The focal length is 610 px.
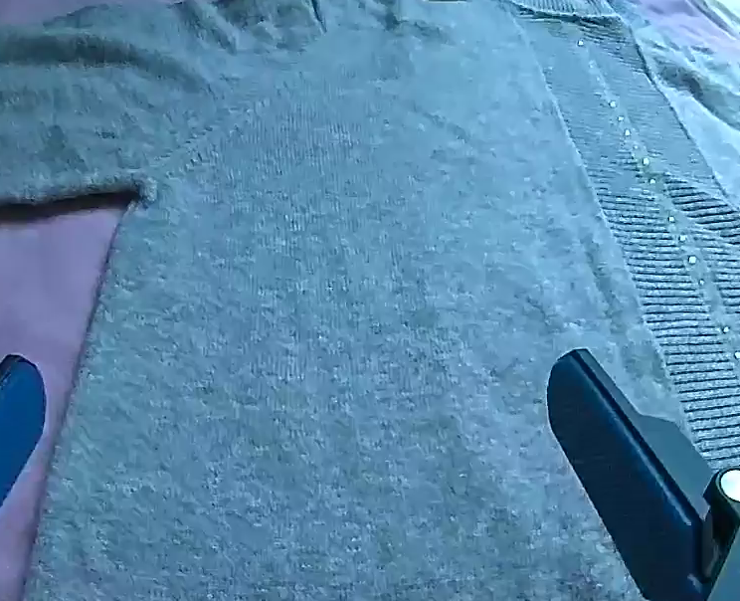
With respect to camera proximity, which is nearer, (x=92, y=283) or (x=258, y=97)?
(x=92, y=283)

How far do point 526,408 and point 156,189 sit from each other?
5.85 inches

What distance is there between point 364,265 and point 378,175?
0.151 ft

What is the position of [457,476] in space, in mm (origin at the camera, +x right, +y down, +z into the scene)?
(25, 49, 165)

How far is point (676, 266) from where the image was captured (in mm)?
231

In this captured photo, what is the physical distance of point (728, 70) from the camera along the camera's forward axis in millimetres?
354

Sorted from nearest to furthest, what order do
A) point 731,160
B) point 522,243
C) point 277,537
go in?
point 277,537 → point 522,243 → point 731,160

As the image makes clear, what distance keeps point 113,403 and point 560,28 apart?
32.9 cm

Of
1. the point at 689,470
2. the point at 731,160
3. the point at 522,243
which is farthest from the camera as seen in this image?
the point at 731,160

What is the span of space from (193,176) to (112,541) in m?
0.138

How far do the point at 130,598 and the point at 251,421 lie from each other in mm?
60

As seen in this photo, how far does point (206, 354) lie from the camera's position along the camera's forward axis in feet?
0.580

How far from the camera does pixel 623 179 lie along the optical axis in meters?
0.259

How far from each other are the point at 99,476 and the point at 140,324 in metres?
0.051

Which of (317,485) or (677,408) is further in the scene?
(677,408)

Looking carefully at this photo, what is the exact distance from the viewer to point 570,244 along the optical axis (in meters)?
0.229

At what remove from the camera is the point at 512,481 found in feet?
0.549

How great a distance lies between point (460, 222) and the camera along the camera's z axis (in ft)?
0.746

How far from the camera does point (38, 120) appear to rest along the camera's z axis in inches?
8.91

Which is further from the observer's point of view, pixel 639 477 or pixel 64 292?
pixel 64 292

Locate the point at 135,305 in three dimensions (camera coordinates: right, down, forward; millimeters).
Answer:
(-73, 3, 182)

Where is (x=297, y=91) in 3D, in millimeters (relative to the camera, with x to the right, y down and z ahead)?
(-32, -94, 264)

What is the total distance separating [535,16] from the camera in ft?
1.140
